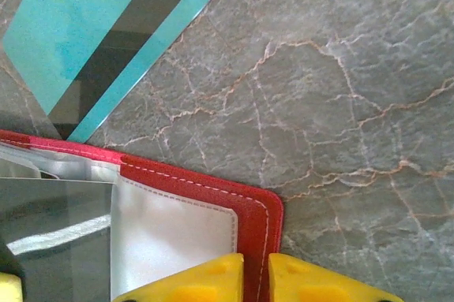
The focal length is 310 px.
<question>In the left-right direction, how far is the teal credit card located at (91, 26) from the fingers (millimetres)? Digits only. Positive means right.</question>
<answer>-55</answer>
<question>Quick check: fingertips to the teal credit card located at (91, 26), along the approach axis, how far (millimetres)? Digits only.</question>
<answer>41</answer>
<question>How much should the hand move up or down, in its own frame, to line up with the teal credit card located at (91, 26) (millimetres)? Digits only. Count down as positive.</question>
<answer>-66</answer>
